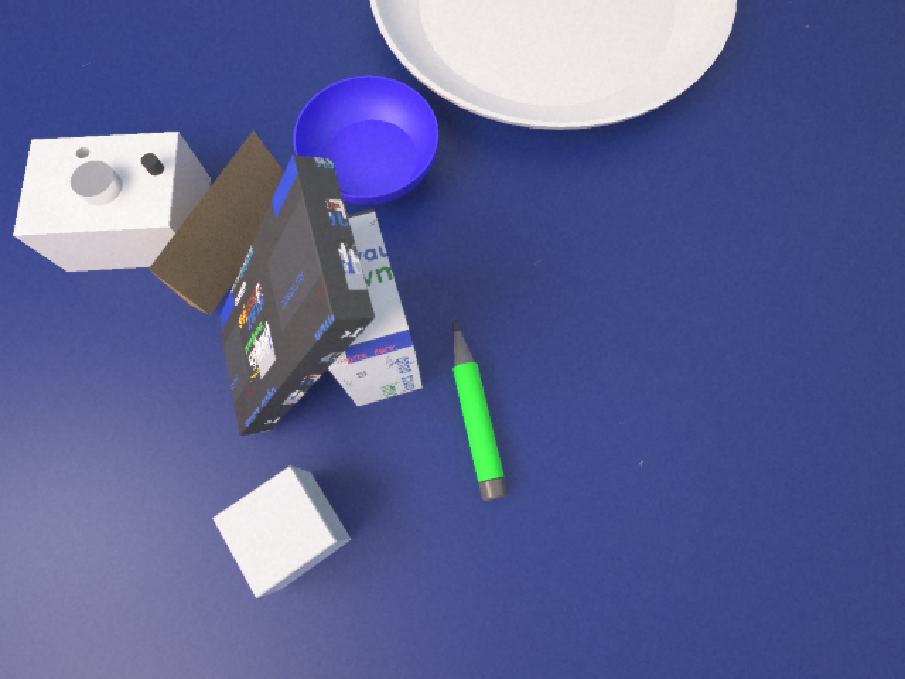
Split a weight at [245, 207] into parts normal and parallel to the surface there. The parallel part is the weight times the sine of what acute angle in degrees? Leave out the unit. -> 74
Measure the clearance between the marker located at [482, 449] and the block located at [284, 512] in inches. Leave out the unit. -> 3
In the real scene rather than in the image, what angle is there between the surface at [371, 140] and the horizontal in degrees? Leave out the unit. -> 0
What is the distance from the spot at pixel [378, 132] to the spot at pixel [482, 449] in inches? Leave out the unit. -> 8
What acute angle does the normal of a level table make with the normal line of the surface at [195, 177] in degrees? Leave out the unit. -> 90
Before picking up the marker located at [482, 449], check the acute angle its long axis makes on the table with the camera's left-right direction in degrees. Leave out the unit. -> 78
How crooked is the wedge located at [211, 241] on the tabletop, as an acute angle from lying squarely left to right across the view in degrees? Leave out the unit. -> 62
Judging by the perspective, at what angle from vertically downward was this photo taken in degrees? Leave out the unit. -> 18
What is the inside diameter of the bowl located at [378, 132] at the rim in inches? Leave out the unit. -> 3
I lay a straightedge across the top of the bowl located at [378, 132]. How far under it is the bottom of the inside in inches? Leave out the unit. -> 1
